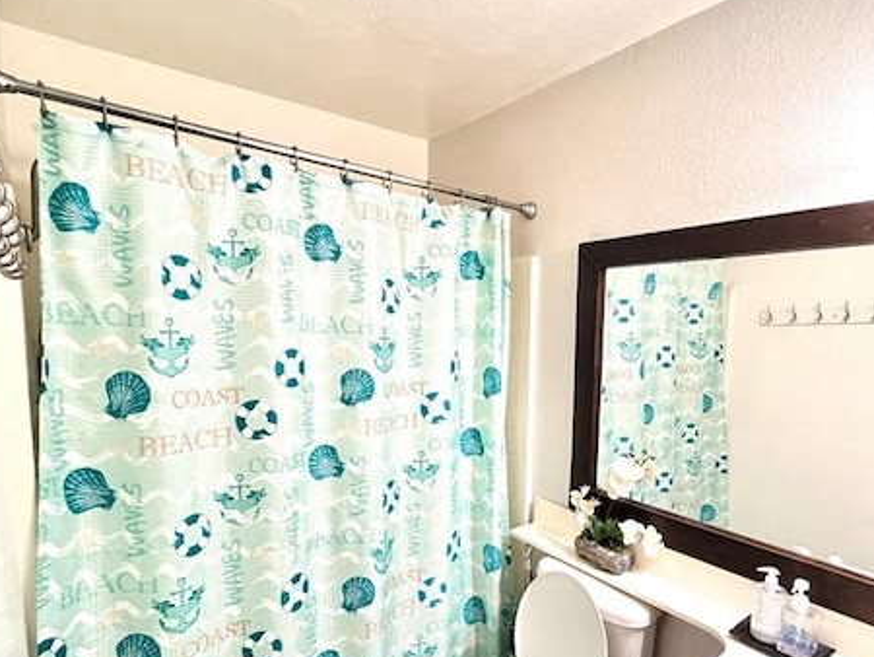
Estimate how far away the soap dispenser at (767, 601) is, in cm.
116.5
